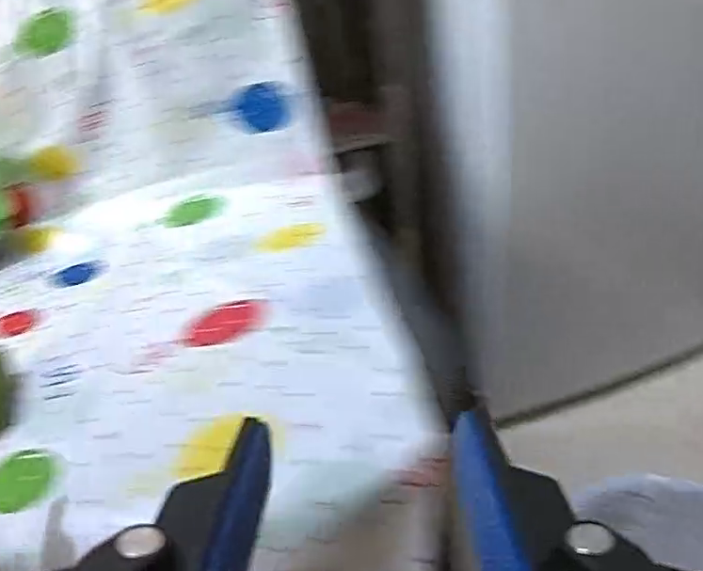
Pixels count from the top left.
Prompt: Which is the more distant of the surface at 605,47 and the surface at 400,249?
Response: the surface at 400,249

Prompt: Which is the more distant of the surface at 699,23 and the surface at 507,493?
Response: the surface at 699,23

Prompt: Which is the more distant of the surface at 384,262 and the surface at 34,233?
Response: the surface at 34,233

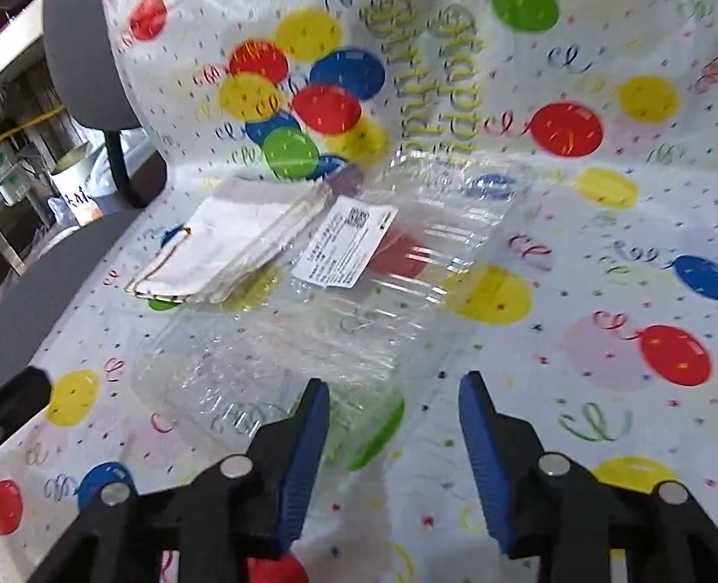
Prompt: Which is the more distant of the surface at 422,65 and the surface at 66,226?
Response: the surface at 66,226

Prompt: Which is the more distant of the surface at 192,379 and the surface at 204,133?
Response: the surface at 204,133

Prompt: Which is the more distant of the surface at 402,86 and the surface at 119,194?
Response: the surface at 119,194

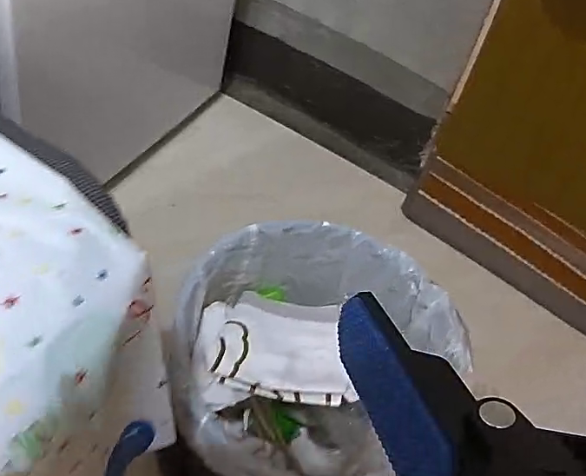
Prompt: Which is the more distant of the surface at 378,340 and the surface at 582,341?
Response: the surface at 582,341

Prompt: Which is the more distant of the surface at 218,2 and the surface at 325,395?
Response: the surface at 218,2

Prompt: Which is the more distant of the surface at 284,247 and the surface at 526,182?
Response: the surface at 526,182

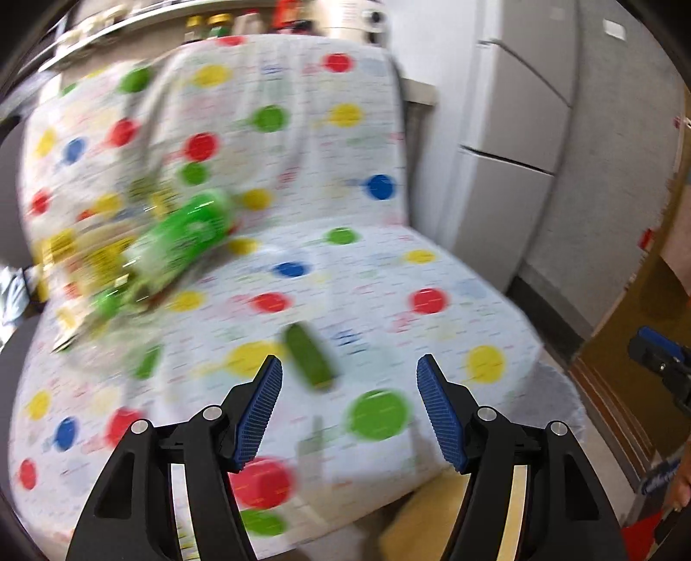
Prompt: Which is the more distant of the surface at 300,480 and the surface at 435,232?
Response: the surface at 435,232

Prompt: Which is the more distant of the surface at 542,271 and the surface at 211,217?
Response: the surface at 542,271

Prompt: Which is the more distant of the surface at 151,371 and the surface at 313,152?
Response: the surface at 313,152

